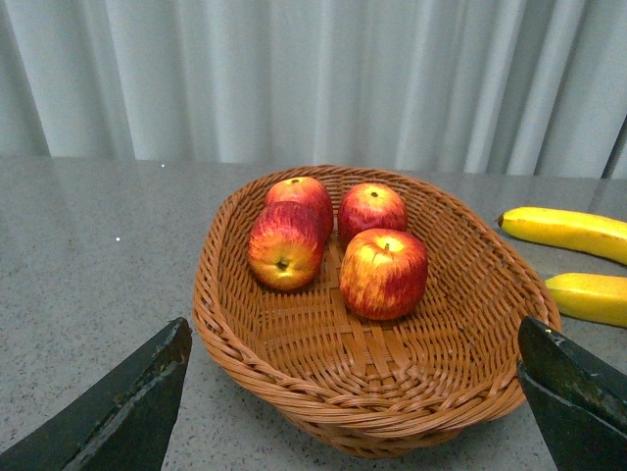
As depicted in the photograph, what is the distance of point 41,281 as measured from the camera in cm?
36.5

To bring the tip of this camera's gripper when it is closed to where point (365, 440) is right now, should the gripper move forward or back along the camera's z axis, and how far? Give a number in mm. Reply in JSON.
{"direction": "forward", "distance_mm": 96}

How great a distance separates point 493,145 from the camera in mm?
675

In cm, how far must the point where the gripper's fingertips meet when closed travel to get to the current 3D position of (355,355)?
18.8

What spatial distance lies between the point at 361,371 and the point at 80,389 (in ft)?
0.623

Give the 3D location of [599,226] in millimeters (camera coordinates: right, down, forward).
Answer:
(316, -17, 428)

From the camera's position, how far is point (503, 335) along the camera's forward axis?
265 millimetres

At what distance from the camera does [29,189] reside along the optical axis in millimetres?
549

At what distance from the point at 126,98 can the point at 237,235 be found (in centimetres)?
41.8

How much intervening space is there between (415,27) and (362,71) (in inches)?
3.84

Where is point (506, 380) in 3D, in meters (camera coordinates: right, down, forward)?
(0.094, 0.067, 0.188)

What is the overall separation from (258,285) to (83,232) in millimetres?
249

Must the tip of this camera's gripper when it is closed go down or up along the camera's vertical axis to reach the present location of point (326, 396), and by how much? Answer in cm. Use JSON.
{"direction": "down", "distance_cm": 5.1}

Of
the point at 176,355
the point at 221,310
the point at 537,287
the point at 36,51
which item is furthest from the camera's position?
the point at 36,51

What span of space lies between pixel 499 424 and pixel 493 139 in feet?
1.790

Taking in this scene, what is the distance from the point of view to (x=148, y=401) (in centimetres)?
7.7

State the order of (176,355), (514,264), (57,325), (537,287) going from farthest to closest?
(57,325)
(514,264)
(537,287)
(176,355)

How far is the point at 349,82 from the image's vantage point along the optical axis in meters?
0.620

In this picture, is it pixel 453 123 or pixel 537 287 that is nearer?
pixel 537 287

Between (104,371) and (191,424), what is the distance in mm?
83

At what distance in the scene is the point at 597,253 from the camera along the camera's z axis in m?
0.434

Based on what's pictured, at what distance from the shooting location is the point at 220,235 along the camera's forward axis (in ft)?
1.038

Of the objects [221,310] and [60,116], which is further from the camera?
[60,116]

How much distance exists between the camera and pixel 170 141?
67.8cm

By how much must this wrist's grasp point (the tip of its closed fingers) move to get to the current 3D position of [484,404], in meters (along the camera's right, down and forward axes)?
(0.069, 0.053, 0.075)

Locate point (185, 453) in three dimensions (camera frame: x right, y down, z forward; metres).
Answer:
(-0.074, 0.123, 0.225)
